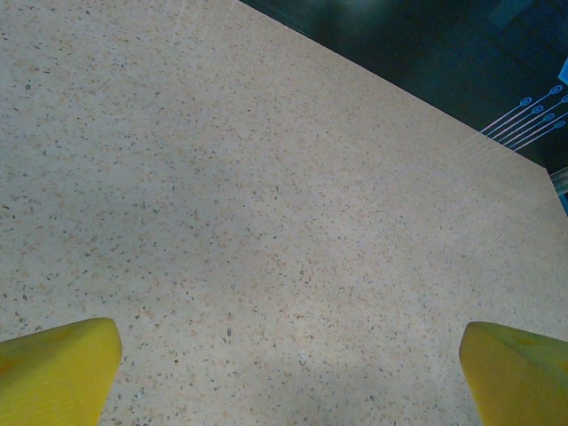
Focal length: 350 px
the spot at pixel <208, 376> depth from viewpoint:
0.231 metres.
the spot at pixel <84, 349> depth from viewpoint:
0.079 metres.
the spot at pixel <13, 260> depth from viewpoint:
0.204 metres.
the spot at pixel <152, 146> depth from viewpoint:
0.285 metres.
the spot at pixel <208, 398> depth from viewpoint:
0.225 metres.
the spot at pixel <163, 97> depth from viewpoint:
0.313 metres.
